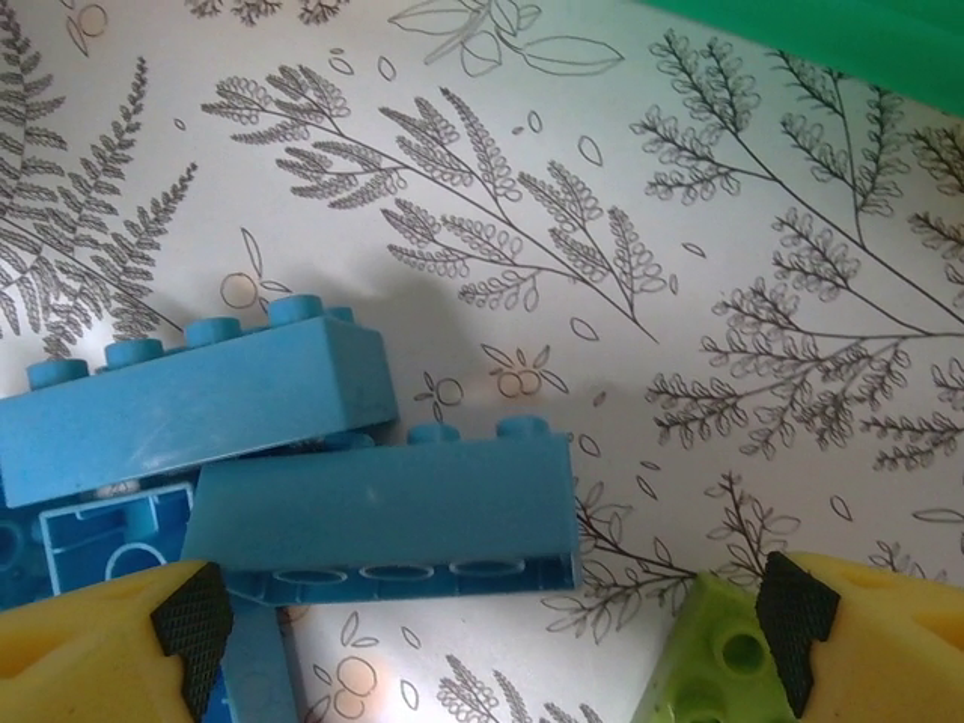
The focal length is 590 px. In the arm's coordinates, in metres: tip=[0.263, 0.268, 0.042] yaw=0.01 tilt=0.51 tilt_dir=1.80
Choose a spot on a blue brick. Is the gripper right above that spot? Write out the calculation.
Blue brick: at (384, 505)
Spot straight below the gripper: (493, 585)
Gap right in the image ~ -0.017 m
Gap up in the image ~ 0.013 m
Image right, in the arm's axes = (cos(yaw), sin(yaw)) = (cos(0.01), sin(0.01)) = (1.000, 0.010)
Image up, in the arm's axes = (-sin(yaw), cos(yaw)) = (-0.010, 1.000)
Move = gap right * image right + gap up * image up = -0.017 * (1.000, 0.010) + 0.013 * (-0.010, 1.000) = (-0.017, 0.013) m
New position = tip + move = (0.263, 0.268) + (-0.017, 0.013) = (0.246, 0.281) m
Distance to move = sqrt((-0.017)**2 + 0.013**2) = 0.021 m
Lined up (within 0.02 m)? 0.021 >= 0.02, so no
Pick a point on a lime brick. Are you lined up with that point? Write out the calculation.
Lime brick: at (716, 671)
Spot straight below the gripper: (493, 585)
Gap right in the image ~ 0.038 m
Gap up in the image ~ -0.020 m
Image right, in the arm's axes = (cos(yaw), sin(yaw)) = (cos(0.01), sin(0.01)) = (1.000, 0.010)
Image up, in the arm's axes = (-sin(yaw), cos(yaw)) = (-0.010, 1.000)
Move = gap right * image right + gap up * image up = 0.038 * (1.000, 0.010) + (-0.020) * (-0.010, 1.000) = (0.038, -0.020) m
New position = tip + move = (0.263, 0.268) + (0.038, -0.020) = (0.301, 0.248) m
Distance to move = sqrt(0.038**2 + (-0.020)**2) = 0.043 m
Lined up (within 0.02 m)? 0.043 >= 0.02, so no
